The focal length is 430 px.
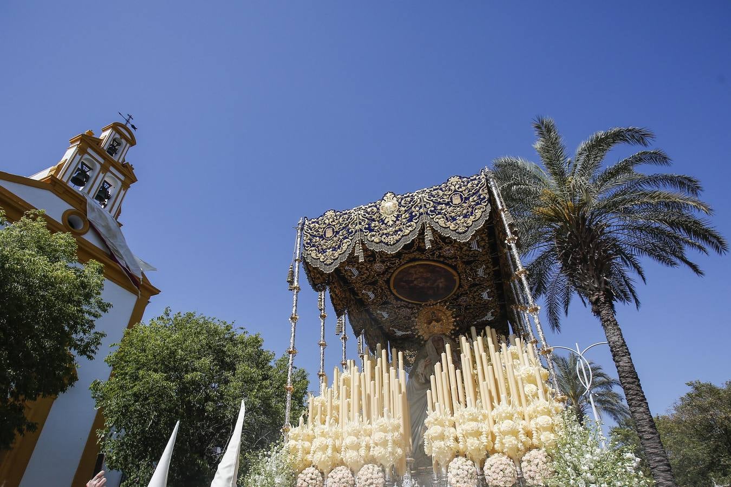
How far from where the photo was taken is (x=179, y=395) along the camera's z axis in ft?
38.6

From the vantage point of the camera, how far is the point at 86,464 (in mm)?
12609

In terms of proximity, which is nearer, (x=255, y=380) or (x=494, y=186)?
(x=494, y=186)

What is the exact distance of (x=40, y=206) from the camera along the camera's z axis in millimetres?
14234

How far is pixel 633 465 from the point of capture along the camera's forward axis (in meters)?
4.98

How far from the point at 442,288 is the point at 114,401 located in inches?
341

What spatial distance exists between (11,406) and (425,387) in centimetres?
837

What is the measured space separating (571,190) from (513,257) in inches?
97.1

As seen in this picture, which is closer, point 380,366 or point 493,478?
point 493,478

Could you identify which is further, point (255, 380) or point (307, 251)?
point (255, 380)

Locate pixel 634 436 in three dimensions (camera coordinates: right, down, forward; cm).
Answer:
(1718, 1237, 2756)

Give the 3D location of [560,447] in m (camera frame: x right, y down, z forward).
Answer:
(2.46, 2.58, 5.45)

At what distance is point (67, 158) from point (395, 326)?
1480 cm

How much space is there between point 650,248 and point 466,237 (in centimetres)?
574

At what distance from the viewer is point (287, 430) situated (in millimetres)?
7152

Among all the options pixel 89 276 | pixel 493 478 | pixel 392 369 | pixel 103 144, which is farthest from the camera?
pixel 103 144

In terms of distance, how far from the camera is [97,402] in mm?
11516

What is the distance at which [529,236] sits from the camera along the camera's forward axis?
1091 cm

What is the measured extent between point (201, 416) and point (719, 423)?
2130cm

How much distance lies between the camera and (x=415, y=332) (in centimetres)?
1102

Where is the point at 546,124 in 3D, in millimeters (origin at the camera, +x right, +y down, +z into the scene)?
(4787, -3151, 11438)

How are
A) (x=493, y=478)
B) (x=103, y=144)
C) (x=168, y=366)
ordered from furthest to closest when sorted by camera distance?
1. (x=103, y=144)
2. (x=168, y=366)
3. (x=493, y=478)

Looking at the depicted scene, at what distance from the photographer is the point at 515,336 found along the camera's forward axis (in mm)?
8031
